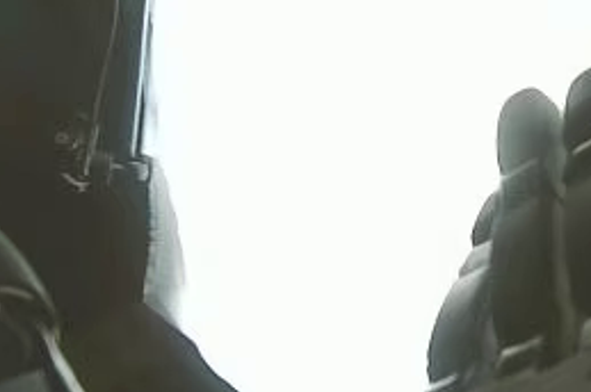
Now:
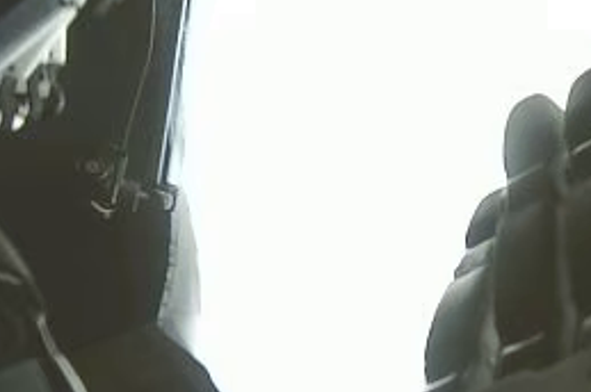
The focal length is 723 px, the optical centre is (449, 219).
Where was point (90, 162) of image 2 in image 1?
[59, 134]
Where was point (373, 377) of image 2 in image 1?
[357, 341]
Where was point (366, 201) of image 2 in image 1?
[341, 161]
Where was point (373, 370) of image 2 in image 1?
[357, 334]
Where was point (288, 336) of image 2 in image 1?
[272, 304]
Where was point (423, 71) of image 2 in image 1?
[390, 21]
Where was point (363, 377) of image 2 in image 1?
[349, 341]
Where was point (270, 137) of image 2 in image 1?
[242, 101]
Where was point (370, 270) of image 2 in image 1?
[349, 231]
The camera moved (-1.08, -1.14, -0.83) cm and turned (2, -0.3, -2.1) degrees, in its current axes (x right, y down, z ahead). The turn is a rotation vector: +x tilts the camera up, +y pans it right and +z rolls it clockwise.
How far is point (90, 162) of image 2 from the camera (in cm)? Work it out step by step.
In image 1: (59, 134)
Lens distortion: too large to triangulate
Depth by eye ≈ 49.0 cm
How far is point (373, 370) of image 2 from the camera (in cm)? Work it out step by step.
In image 1: (357, 334)
Lens distortion: small
Without the rotation = (357, 334) rotated by (-2, 0.3, 2.1) degrees = (356, 357)
Disparity in x = 356 - 373 = -17 px
Pixels from centre = 356 - 449 = -93 px
Depth = (focal length * move right - pixels from centre * move ahead) / disparity = (723 * (-1.08) - (-93) * (-0.83)) / (-17) = (-780.84 - 77.19) / (-17) = -858.03 / (-17) = 50.5 cm
